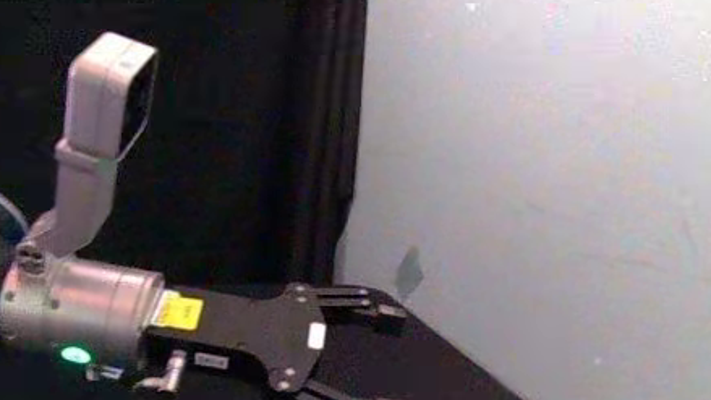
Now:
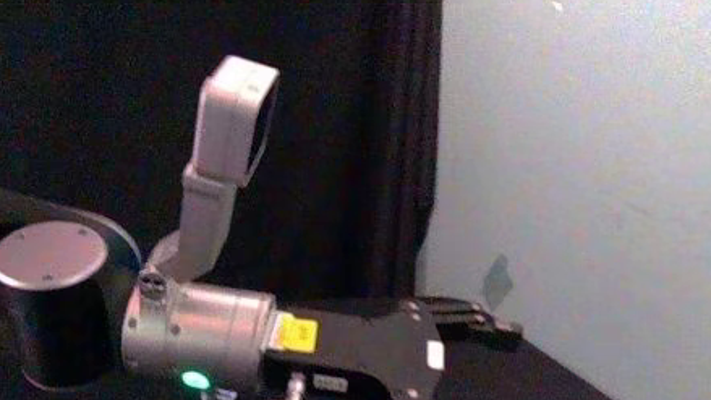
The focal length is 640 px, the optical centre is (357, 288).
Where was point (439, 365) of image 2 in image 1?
[319, 345]
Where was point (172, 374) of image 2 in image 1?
[51, 349]
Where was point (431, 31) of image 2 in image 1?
[355, 23]
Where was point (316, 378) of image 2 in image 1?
[197, 355]
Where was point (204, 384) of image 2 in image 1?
[85, 359]
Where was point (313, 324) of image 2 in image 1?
[198, 303]
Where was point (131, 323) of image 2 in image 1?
[9, 296]
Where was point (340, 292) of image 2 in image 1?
[259, 278]
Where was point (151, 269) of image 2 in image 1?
[29, 242]
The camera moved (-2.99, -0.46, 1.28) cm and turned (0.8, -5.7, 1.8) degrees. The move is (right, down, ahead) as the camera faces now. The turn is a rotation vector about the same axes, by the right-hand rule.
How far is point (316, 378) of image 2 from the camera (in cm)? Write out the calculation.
Match in image 1: (197, 355)
Lens distortion: small
Without the rotation = (197, 355) rotated by (-0.8, 5.7, -1.8) degrees = (265, 367)
Disparity in x = 265 - 316 = -51 px
Pixels from centre = 265 - 357 = -92 px
Depth = (focal length · move right - pixels from centre · move ahead) / disparity = (640 · (-2.99) - (-92) · 1.28) / (-51) = (-1913.6 - (-117.76)) / (-51) = -1795.84 / (-51) = 35.2 cm
